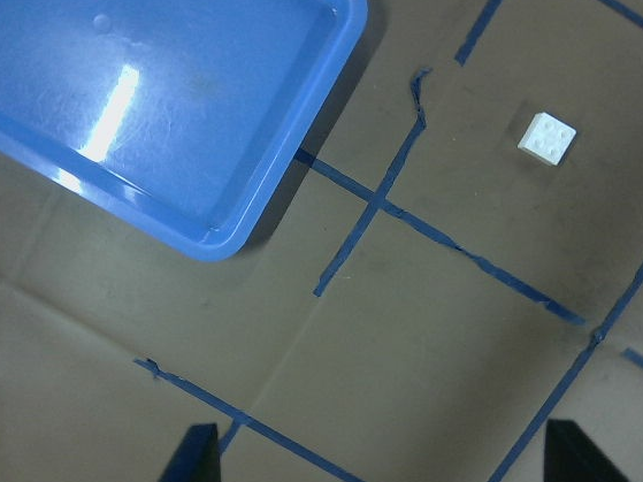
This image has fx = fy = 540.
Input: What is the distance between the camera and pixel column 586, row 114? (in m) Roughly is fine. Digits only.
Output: 0.45
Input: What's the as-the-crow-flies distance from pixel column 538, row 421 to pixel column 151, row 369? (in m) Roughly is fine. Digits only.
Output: 0.37
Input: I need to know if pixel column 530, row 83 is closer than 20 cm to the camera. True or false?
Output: False.
